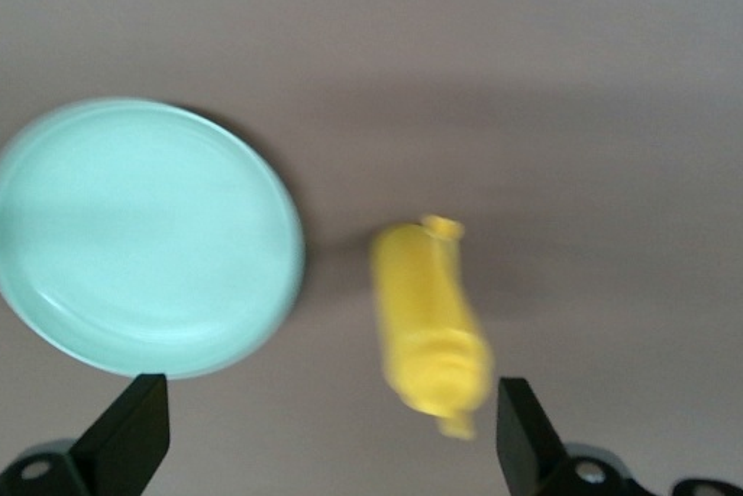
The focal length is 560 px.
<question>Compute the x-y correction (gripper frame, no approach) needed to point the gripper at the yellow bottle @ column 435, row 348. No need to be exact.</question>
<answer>right by 41 mm, down by 32 mm</answer>
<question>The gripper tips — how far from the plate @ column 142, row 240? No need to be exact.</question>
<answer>270 mm</answer>
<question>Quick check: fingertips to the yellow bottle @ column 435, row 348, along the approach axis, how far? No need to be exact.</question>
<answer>106 mm</answer>
